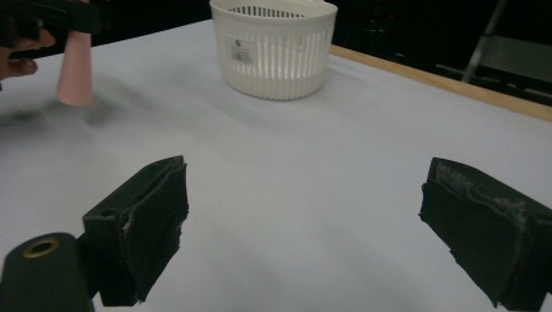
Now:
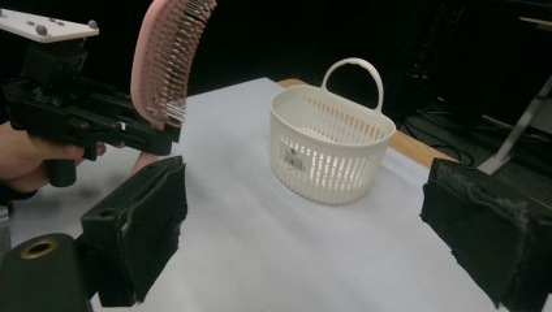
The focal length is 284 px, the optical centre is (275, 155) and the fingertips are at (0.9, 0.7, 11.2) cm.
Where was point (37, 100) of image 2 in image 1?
out of view
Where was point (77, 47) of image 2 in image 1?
out of view
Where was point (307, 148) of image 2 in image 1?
[251, 33]
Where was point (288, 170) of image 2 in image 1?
[237, 69]
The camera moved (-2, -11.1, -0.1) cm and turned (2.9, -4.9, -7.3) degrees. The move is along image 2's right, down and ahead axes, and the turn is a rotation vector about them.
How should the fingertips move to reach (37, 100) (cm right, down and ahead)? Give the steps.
Match in image 1: out of view, so can't triangulate
Estimated depth ≈ 22.3 cm
Right of the camera ≈ -18.9 cm
Down from the camera ≈ -4.4 cm
From the fingertips = (right, down, depth) − fingertips = (-18.9, -4.4, 22.3) − (0.9, 0.7, 11.2) = (-19.8, -5.1, 11.1) cm
If I closed now, would that point be between the fingertips? no
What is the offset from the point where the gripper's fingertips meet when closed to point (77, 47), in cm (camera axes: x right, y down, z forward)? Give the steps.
Match in image 1: out of view, so can't triangulate
Estimated depth ≈ 25.1 cm
Right of the camera ≈ -17.7 cm
Down from the camera ≈ -9.7 cm
From the fingertips = (right, down, depth) − fingertips = (-17.7, -9.7, 25.1) − (0.9, 0.7, 11.2) = (-18.6, -10.4, 13.9) cm
If I closed now, would that point be between the fingertips? no
